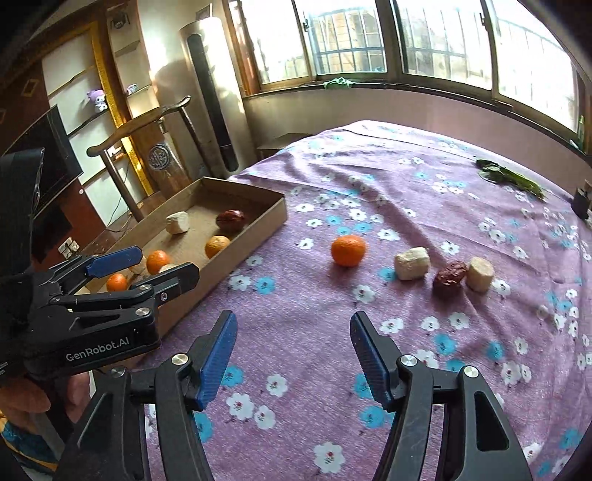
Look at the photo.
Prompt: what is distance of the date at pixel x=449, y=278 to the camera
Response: approx. 17.3 cm

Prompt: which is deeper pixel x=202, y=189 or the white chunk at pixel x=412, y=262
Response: pixel x=202, y=189

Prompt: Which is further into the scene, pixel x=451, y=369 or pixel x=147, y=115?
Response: pixel x=147, y=115

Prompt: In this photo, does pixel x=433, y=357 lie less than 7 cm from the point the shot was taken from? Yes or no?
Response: no

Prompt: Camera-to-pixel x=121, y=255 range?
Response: approx. 16.7 cm

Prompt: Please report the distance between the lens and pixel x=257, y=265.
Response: approx. 26.7 cm

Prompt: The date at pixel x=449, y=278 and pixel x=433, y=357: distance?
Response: approx. 7.4 cm

